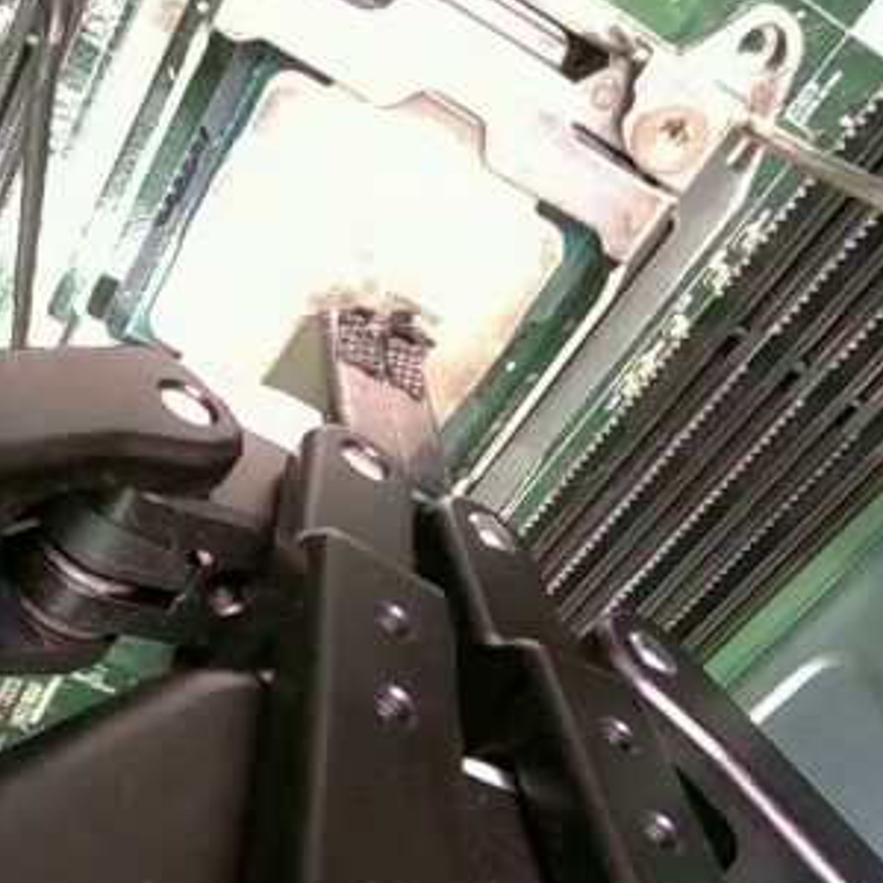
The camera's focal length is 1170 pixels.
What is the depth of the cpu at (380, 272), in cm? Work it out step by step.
Physical size ~ 4.3 cm
Edges: (207, 192), (514, 335)
Apparent size = sqrt((514 - 207)**2 + (335 - 192)**2) = 339 px
Distance from the camera = focal length * physical size / apparent size = 1170 * 4.3 / 339 = 14.8 cm
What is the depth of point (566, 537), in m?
0.17
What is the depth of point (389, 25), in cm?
13.1
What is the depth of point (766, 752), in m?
0.12
